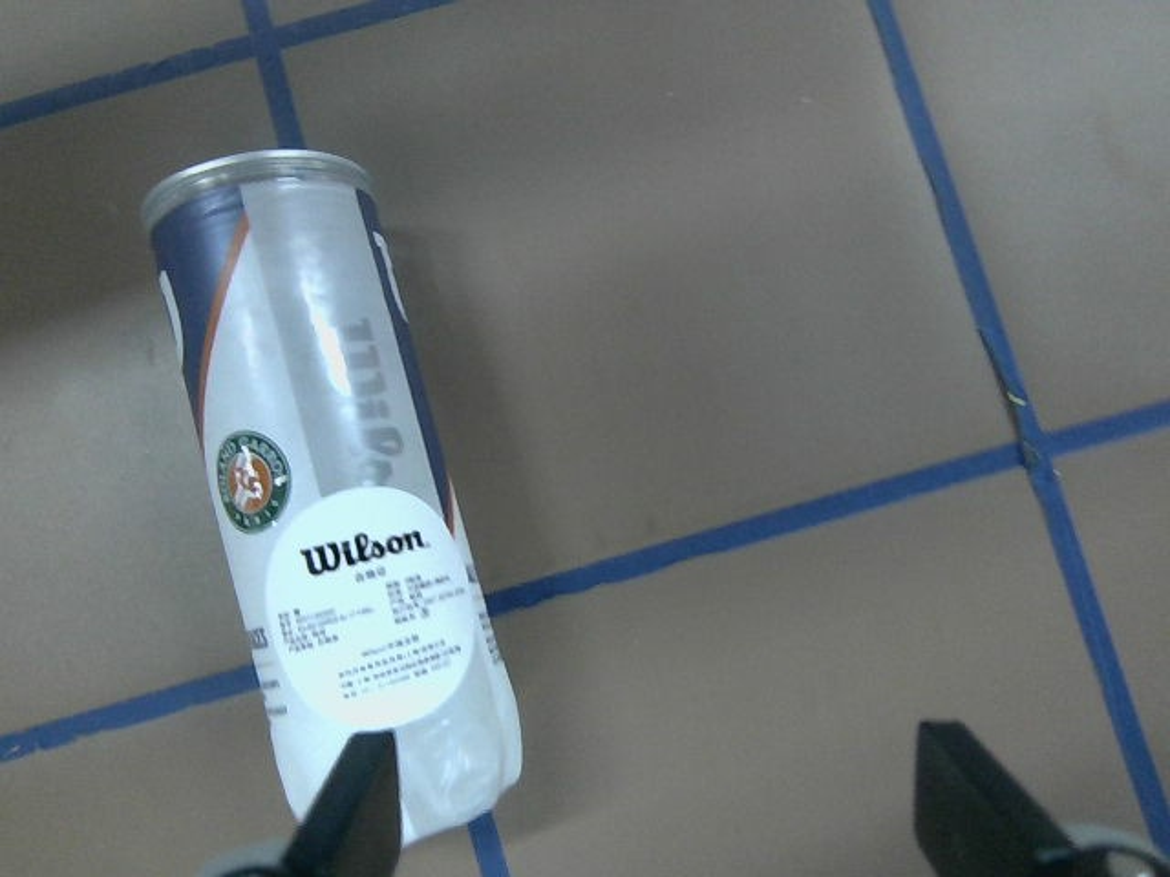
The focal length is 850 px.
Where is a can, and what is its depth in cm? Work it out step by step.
Pixel: (362, 612)
Endpoints: (252, 152), (421, 835)
Size in the image = √((421 − 252)² + (835 − 152)²) = 704 px
True size ≈ 20.8 cm
Distance from the camera = focal length × true size ÷ size in the image = 850 × 20.8 ÷ 704 = 25.1 cm
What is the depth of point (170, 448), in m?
0.321
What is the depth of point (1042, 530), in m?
0.321
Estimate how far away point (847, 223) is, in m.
0.332
